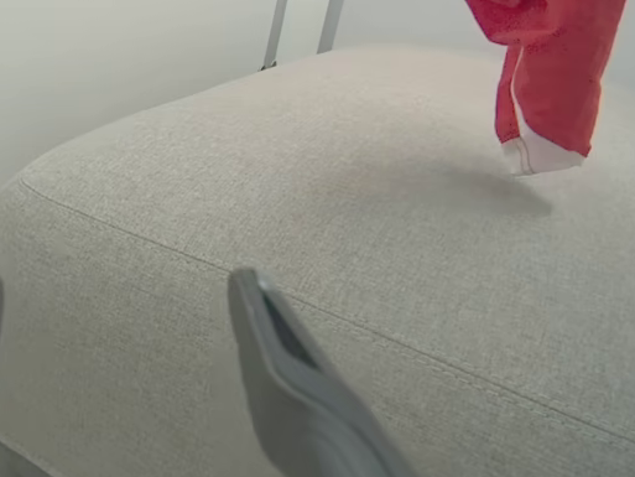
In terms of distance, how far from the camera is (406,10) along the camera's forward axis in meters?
1.425

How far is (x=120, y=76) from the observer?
3.152ft

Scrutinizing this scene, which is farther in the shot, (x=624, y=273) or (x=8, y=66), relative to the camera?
(x=8, y=66)

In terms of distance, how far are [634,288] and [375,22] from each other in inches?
46.46

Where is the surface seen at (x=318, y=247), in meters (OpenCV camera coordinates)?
(0.000, 0.005, 0.375)

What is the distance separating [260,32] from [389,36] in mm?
286

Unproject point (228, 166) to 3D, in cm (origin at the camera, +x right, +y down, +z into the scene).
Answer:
(-6.3, -5.3, 44.1)

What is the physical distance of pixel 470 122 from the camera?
2.007 ft

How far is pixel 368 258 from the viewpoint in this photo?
374 mm

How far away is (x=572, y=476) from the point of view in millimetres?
316

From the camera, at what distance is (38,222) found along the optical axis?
1.291 ft

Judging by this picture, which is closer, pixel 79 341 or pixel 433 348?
pixel 433 348

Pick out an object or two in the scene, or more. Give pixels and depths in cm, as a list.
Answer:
- grey seat (394, 311): 34.9 cm

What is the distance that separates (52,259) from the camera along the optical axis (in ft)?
1.252

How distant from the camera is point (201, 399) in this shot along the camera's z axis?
0.359m

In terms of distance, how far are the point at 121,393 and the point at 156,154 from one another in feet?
0.586

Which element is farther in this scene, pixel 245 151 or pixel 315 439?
pixel 245 151

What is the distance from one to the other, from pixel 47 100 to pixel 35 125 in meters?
0.041
